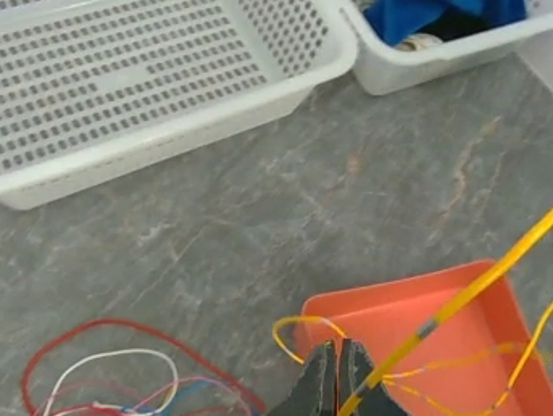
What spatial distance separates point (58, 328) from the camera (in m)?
0.51

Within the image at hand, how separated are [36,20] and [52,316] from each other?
29.4cm

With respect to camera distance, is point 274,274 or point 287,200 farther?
point 287,200

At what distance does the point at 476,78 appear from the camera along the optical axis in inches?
27.62

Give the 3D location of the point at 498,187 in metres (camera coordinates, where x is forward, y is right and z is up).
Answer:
(0.636, 0.229, 0.021)

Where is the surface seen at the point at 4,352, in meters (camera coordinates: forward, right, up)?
(0.497, -0.208, -0.111)

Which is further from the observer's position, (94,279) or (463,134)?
(463,134)

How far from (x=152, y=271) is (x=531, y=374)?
331 mm

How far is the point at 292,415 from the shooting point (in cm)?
9.5

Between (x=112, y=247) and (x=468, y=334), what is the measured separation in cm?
32.1

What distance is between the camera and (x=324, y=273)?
564mm

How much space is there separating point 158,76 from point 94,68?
0.191ft

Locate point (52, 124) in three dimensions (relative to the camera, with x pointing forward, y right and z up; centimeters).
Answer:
(59.1, -19.5, 7.1)

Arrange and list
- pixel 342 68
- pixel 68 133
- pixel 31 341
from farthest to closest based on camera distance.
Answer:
pixel 68 133, pixel 342 68, pixel 31 341

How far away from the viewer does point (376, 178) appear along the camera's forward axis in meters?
0.62

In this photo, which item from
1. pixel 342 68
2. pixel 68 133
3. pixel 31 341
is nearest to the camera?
pixel 31 341

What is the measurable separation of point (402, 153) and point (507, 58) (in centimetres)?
20.1

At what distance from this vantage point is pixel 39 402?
0.48 metres

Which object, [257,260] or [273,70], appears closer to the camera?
[257,260]

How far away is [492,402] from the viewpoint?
524 mm

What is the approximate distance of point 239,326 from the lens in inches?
20.88

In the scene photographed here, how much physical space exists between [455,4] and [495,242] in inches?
9.30

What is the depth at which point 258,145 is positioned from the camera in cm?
61.8
